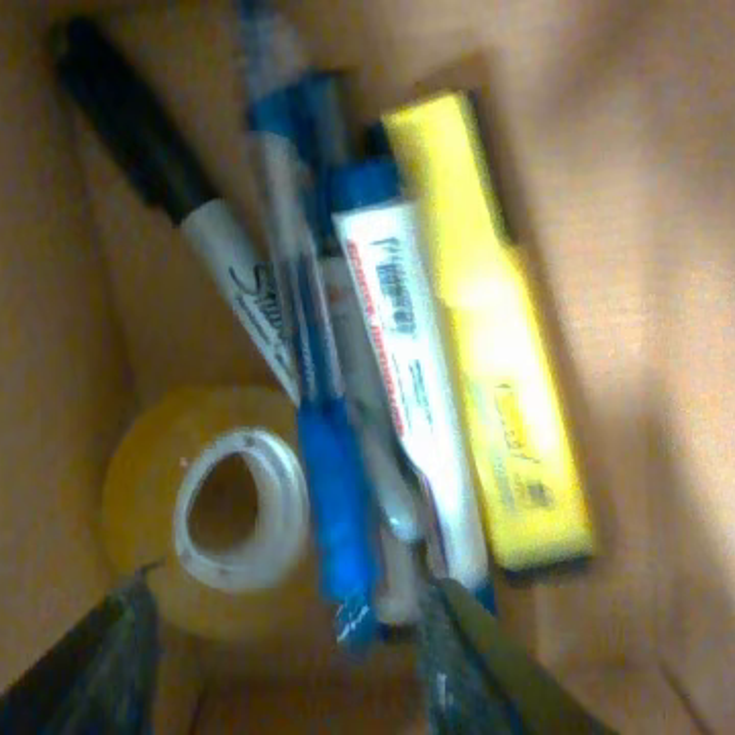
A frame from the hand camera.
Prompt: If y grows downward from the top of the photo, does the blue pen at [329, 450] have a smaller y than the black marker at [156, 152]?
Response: no

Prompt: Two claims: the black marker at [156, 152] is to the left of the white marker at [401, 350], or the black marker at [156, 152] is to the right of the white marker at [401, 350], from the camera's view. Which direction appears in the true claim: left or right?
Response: left

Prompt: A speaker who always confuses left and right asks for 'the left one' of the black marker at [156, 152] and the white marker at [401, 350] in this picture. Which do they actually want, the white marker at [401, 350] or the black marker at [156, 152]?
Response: the white marker

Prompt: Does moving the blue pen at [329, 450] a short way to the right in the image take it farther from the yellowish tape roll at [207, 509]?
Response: yes

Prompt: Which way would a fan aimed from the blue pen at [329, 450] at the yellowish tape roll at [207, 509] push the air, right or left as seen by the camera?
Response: left

